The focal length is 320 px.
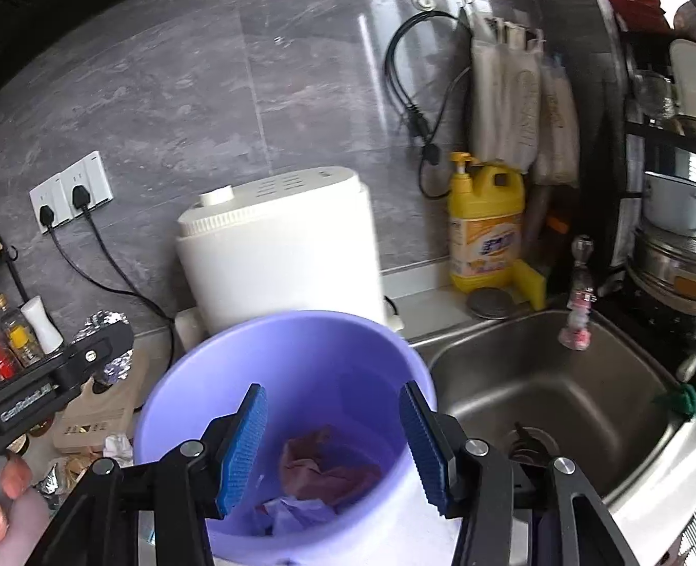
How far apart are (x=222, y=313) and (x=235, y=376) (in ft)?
0.20

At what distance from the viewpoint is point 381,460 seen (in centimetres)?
26.4

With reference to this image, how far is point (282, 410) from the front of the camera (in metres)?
0.28

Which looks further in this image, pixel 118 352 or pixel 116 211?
pixel 116 211

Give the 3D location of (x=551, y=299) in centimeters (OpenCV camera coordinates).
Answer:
(36.7, 2.2, 48.3)

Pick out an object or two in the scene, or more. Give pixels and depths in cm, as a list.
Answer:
- white air fryer [280, 253]: 25.9 cm
- purple bucket [208, 376]: 23.3 cm
- steel sink [562, 396]: 46.1 cm
- yellow detergent bottle [485, 222]: 47.1 cm

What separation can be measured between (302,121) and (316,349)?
0.34 meters

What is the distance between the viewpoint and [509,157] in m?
0.43

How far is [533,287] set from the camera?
0.47 metres

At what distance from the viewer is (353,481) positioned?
0.24 metres

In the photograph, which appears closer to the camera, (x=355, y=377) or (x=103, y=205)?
(x=355, y=377)

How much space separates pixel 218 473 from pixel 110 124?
20.51 inches

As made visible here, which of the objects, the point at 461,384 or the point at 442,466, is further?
the point at 461,384

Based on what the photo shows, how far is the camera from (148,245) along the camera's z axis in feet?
1.43

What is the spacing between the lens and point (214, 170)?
421 mm

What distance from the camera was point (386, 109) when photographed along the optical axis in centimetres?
43.8

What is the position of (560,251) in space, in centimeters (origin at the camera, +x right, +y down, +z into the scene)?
(41.9, -6.9, 51.7)

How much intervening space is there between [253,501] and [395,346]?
204mm
